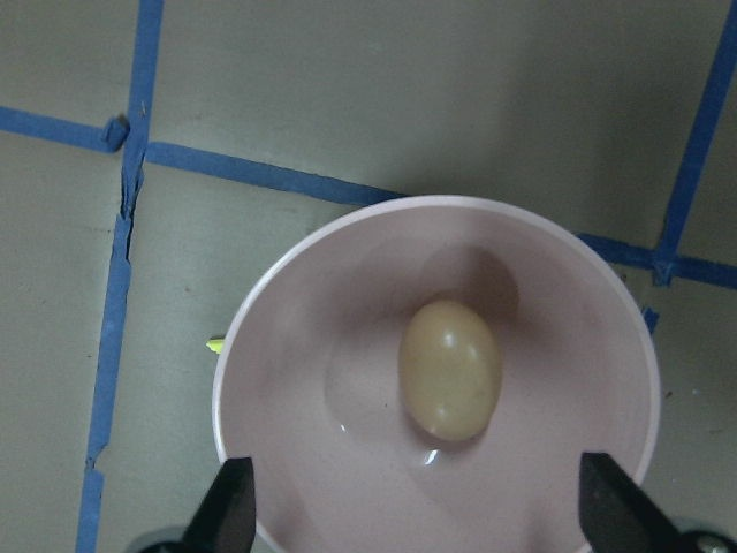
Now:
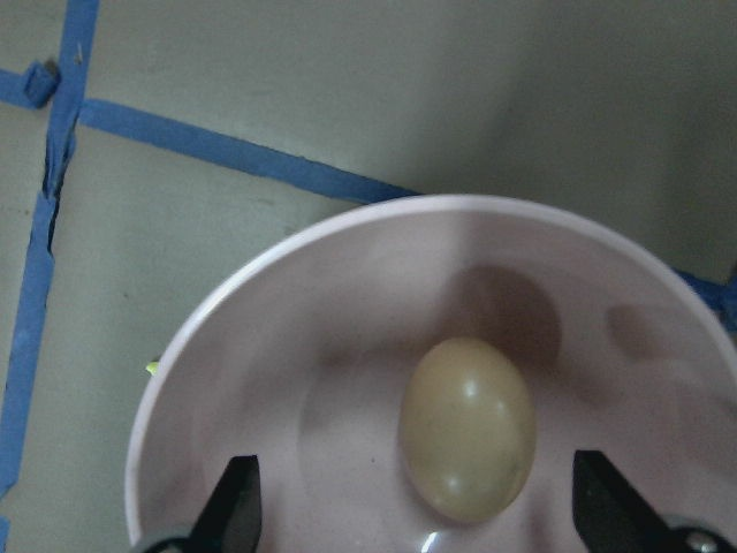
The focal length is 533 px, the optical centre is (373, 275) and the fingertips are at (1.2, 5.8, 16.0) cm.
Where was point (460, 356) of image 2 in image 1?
[440, 316]
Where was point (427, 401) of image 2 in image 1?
[418, 353]
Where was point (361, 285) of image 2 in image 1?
[365, 267]
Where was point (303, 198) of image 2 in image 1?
[318, 205]
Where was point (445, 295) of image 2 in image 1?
[429, 270]
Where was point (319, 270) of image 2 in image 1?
[333, 258]
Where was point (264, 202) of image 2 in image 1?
[289, 210]
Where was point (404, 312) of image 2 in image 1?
[400, 285]
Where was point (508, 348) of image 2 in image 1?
[480, 308]
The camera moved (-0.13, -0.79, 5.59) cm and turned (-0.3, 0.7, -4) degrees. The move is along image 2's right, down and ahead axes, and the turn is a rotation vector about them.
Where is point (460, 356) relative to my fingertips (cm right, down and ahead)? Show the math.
In image 1: (440, 316)
Lens distortion: small
With the camera's turn undone = (440, 316) rotated by (0.3, -0.7, 4) degrees = (430, 317)
Parallax in y = 317 - 356 = -39 px
Pixels from centre = 317 - 275 = 42 px
Depth = (focal length × move down - pixels from centre × move ahead) / parallax = (533 × (-0.79) - 42 × 5.59) / (-39) = (-421.07 - 234.78) / (-39) = -655.85 / (-39) = 16.8 cm
Right of the camera = (x - centre x) × depth / focal length = (460 - 373) × 16.8 / 533 = 2.7 cm
Down from the camera = (y - centre y) × depth / focal length = (356 - 275) × 16.8 / 533 = 2.6 cm
From the fingertips = (right, down, depth) - fingertips = (2.7, 2.6, 16.8) - (1.2, 5.8, 16.0) = (1.5, -3.2, 0.8) cm
Between the fingers? no
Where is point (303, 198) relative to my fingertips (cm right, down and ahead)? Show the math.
In image 1: (318, 205)
Lens distortion: small
With the camera's turn undone = (318, 205) rotated by (0.3, -0.7, 4) degrees = (317, 198)
Parallax in x = 317 - 303 = 14 px
Pixels from centre = 317 - 373 = -56 px
Depth = (focal length × move right - pixels from centre × move ahead) / parallax = (533 × (-0.13) - (-56) × 5.59) / 14 = (-69.29 - (-313.04)) / 14 = 243.75 / 14 = 17.4 cm
Right of the camera = (x - centre x) × depth / focal length = (303 - 373) × 17.4 / 533 = -2.3 cm
Down from the camera = (y - centre y) × depth / focal length = (198 - 275) × 17.4 / 533 = -2.5 cm
From the fingertips = (right, down, depth) - fingertips = (-2.3, -2.5, 17.4) - (1.2, 5.8, 16.0) = (-3.5, -8.3, 1.4) cm
Between the fingers? no
